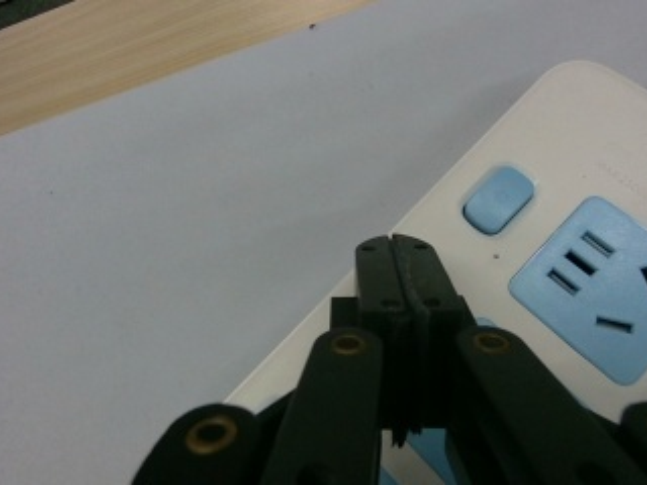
**Question:** Tell me the distance from the viewpoint to the switch @ (500, 197).
A) 4.4 inches B) 7.5 inches
**Answer:** A

**Question:** What length does the switch @ (500, 197) have?
**Answer:** 0.7 inches.

**Question:** Tell me the distance between the camera and the power strip @ (575, 182).
A) 7.1 inches B) 4.4 inches
**Answer:** B

**Question:** How wide is the switch @ (500, 197) from the gripper's point of view?
A) 1.6 inches B) 0.9 inches C) 0.5 inches
**Answer:** C

